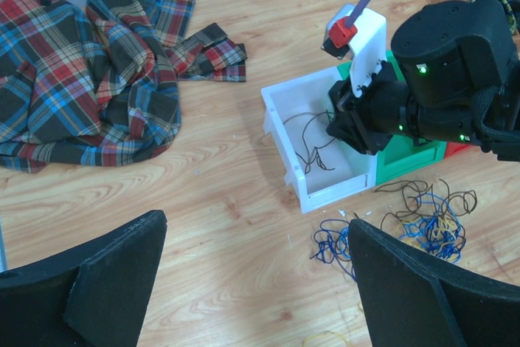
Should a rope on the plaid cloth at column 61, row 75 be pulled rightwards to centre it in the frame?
yes
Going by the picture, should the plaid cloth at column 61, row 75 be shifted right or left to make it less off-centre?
right
